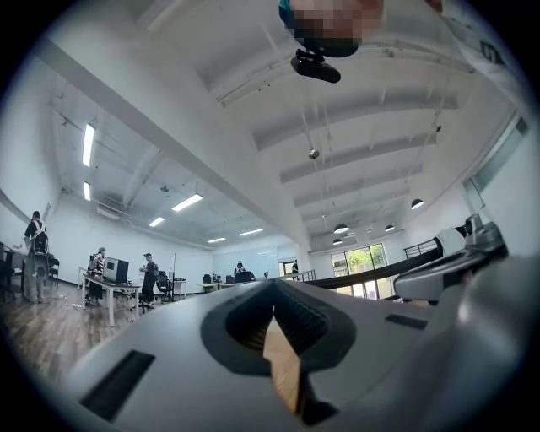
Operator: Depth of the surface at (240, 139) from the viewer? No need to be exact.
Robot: about 200 cm
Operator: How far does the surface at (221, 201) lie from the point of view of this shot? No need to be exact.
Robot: about 417 cm
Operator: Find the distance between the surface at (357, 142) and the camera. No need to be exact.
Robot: about 266 cm
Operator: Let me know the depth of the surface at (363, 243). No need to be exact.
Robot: about 520 cm
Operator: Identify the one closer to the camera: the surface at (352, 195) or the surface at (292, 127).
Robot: the surface at (292, 127)
